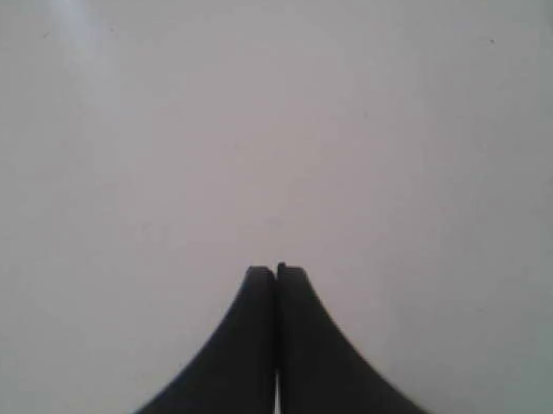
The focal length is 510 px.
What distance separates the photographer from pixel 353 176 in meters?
0.299

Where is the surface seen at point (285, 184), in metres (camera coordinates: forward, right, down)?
(0.298, 0.005, -0.013)

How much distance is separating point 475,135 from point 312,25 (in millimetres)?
167

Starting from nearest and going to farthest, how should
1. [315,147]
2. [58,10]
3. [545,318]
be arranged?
[545,318] < [315,147] < [58,10]

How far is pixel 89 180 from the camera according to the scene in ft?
1.029

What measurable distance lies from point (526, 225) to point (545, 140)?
2.69 inches

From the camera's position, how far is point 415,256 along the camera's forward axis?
0.260 m

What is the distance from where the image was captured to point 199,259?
269 mm

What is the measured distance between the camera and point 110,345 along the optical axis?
0.243 m

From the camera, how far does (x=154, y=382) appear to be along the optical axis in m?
0.230

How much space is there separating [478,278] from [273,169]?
12.6 cm

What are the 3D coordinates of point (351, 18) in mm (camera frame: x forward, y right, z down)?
(409, 61, -153)

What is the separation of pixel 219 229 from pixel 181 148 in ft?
0.239

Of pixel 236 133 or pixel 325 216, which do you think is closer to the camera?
pixel 325 216

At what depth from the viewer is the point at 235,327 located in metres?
0.090

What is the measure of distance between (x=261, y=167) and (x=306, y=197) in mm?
36

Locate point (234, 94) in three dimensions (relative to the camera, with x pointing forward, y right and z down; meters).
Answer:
(0.358, -0.030, -0.079)

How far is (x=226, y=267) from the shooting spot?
26.5cm

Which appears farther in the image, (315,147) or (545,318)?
(315,147)

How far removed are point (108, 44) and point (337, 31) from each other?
0.617ft

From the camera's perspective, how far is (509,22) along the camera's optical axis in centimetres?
38.6

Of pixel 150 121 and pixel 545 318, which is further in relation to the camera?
pixel 150 121

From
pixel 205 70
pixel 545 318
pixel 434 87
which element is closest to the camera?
pixel 545 318
